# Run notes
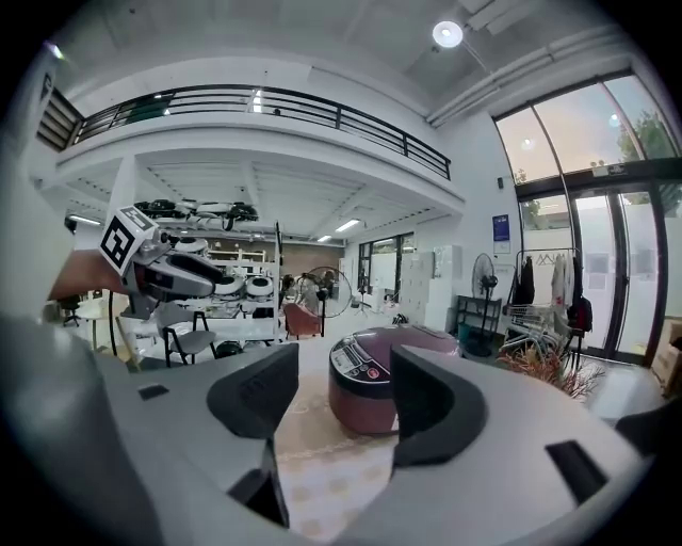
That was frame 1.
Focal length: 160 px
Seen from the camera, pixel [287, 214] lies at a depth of 4.34 metres.
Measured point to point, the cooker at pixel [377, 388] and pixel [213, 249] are 5.89 metres apart.
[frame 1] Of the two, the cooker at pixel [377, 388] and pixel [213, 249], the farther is pixel [213, 249].
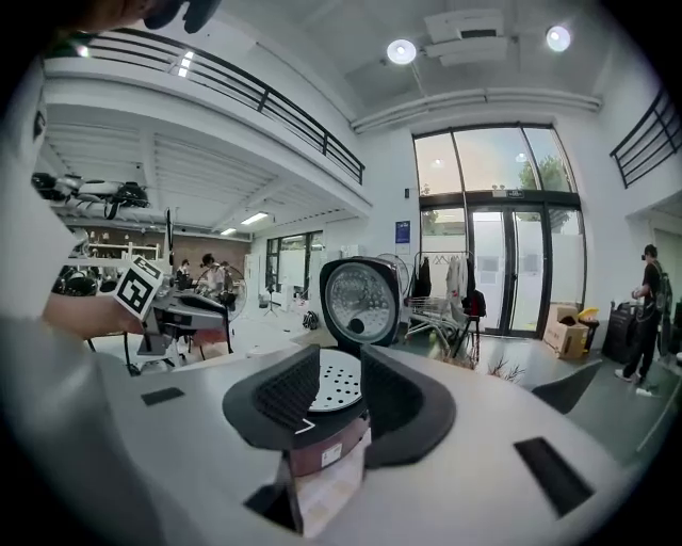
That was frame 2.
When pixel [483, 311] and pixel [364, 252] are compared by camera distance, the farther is pixel [364, 252].
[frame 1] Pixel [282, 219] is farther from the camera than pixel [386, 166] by 2.68 metres.
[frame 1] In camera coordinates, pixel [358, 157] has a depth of 1.84 metres.
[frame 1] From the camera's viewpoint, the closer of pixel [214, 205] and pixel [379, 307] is pixel [214, 205].
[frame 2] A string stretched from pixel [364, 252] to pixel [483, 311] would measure 2.53 metres.
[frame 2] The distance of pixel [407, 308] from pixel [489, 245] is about 2.00 metres.
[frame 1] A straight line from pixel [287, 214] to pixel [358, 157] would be 3.07 metres long.
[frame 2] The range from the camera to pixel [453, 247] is 2.76 metres.
